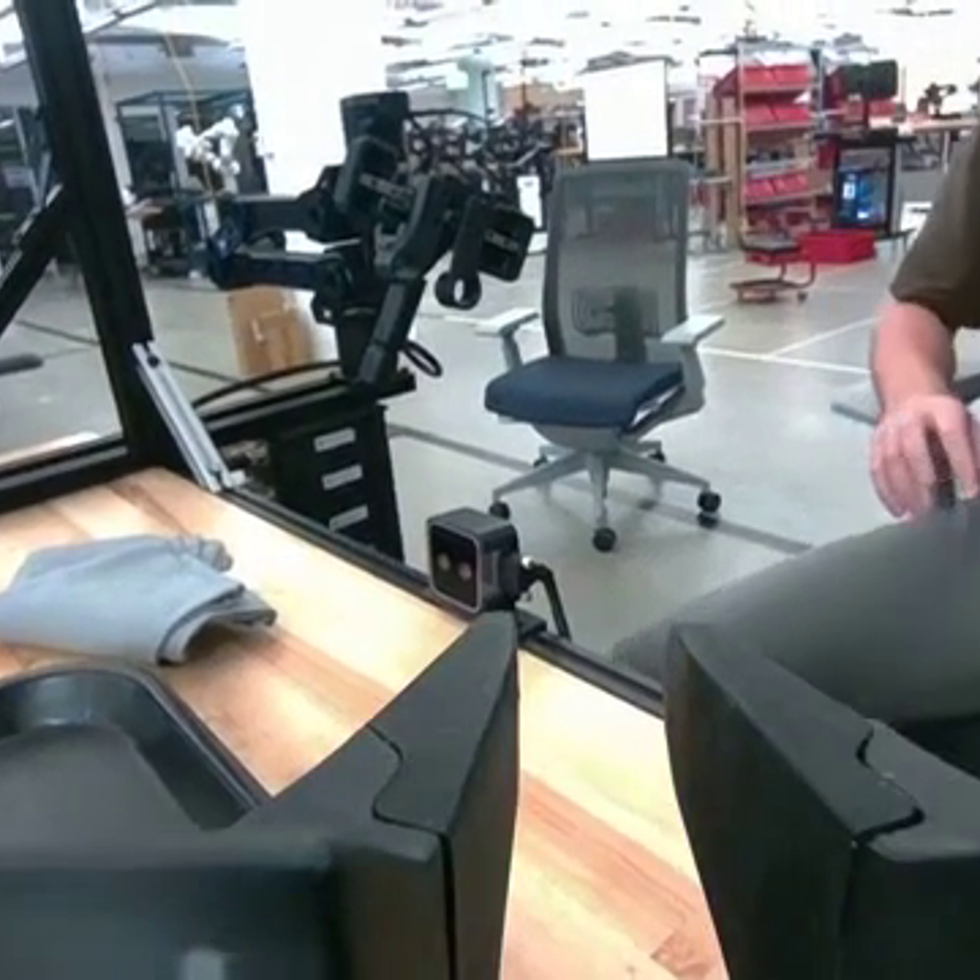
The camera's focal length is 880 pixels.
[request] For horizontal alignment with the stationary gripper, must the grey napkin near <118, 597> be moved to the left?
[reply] nope
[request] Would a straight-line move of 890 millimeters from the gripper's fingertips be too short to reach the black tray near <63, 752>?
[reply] nope
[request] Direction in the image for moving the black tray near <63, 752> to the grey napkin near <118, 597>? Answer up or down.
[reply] up
